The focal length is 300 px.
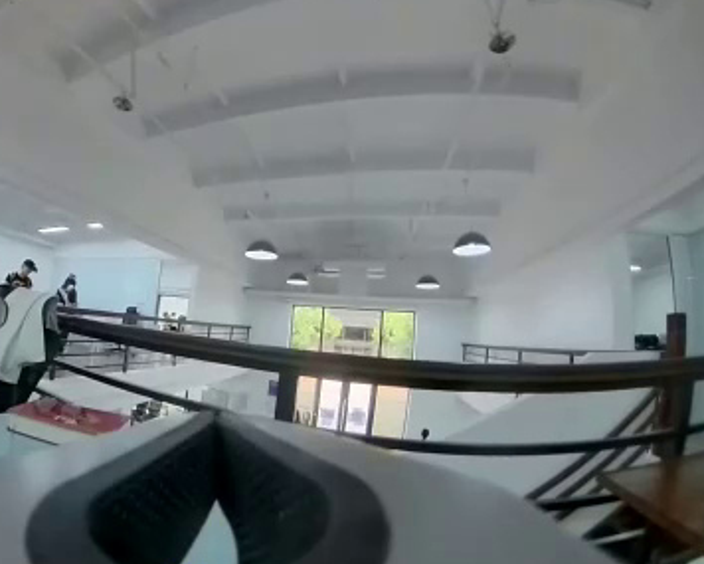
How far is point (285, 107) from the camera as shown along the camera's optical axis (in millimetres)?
3295

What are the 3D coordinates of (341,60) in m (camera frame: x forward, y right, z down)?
(2.920, 0.055, -2.388)

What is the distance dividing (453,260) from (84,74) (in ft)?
23.758

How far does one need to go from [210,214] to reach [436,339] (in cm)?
539.6

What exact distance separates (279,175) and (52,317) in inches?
172.60

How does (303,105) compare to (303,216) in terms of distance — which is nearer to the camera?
(303,105)

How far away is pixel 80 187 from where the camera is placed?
8.244 feet

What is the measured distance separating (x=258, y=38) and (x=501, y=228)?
5320 mm

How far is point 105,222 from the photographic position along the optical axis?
3049mm

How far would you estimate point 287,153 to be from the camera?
450.3 centimetres

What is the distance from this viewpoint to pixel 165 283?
4918mm

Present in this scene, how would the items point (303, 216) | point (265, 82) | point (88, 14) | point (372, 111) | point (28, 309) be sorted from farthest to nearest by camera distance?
point (303, 216) → point (372, 111) → point (265, 82) → point (88, 14) → point (28, 309)

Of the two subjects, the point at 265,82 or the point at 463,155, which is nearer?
the point at 265,82

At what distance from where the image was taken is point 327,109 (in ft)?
11.857

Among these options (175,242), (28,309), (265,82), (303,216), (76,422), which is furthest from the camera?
(303,216)

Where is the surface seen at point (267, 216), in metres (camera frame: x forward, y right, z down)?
(5.669, -1.591, -1.296)

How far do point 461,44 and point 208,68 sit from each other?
275.2 centimetres

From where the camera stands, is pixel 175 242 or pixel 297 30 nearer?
pixel 297 30

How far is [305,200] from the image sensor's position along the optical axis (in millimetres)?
5642

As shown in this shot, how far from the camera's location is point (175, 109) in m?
3.185

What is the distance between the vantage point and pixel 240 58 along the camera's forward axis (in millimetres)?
2652

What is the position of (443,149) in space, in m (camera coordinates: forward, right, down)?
(4.608, 1.490, -1.962)

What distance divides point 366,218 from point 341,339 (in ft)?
8.285
